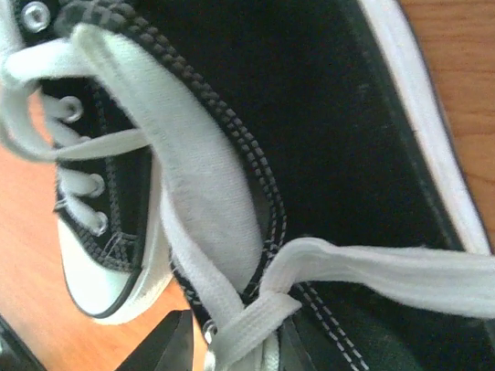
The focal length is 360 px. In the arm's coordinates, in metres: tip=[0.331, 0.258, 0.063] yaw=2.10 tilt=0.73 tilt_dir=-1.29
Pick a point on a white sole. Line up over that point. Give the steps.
White sole: pixel (381, 8)
Spot straight below the gripper: (234, 327)
Error right in the image: about 0.019 m
Error up in the image: about 0.078 m
Image right, in the arm's axes = (cos(yaw), sin(yaw)) = (cos(2.10), sin(2.10)) = (-0.505, 0.863)
Image up, in the arm's axes = (-sin(yaw), cos(yaw)) = (-0.863, -0.505)
Move = error right * image right + error up * image up = 0.019 * (-0.505, 0.863) + 0.078 * (-0.863, -0.505) = (-0.077, -0.023) m
New position = tip + move = (0.331, 0.258) + (-0.077, -0.023) = (0.254, 0.235) m
Distance to move = sqrt((-0.077)^2 + (-0.023)^2) = 0.080 m
Lined up already (within 0.02 m)? 0.080 >= 0.02, so no
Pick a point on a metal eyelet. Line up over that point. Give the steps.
Metal eyelet: pixel (36, 15)
Spot straight below the gripper: (234, 327)
Error right in the image: about -0.096 m
Error up in the image: about 0.087 m
Image right, in the arm's axes = (cos(yaw), sin(yaw)) = (cos(2.10), sin(2.10)) = (-0.505, 0.863)
Image up, in the arm's axes = (-sin(yaw), cos(yaw)) = (-0.863, -0.505)
Move = error right * image right + error up * image up = -0.096 * (-0.505, 0.863) + 0.087 * (-0.863, -0.505) = (-0.027, -0.127) m
New position = tip + move = (0.331, 0.258) + (-0.027, -0.127) = (0.304, 0.131) m
Distance to move = sqrt((-0.027)^2 + (-0.127)^2) = 0.130 m
Lined up already (within 0.02 m)? 0.130 >= 0.02, so no
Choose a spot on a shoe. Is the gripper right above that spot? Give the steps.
Shoe: pixel (320, 218)
Spot straight below the gripper: (234, 327)
Error right in the image: about 0.009 m
Error up in the image: about 0.026 m
Image right, in the arm's axes = (cos(yaw), sin(yaw)) = (cos(2.10), sin(2.10)) = (-0.505, 0.863)
Image up, in the arm's axes = (-sin(yaw), cos(yaw)) = (-0.863, -0.505)
Move = error right * image right + error up * image up = 0.009 * (-0.505, 0.863) + 0.026 * (-0.863, -0.505) = (-0.027, -0.005) m
New position = tip + move = (0.331, 0.258) + (-0.027, -0.005) = (0.304, 0.253) m
Distance to move = sqrt((-0.027)^2 + (-0.005)^2) = 0.027 m
Lined up (within 0.02 m)? 0.027 >= 0.02, so no
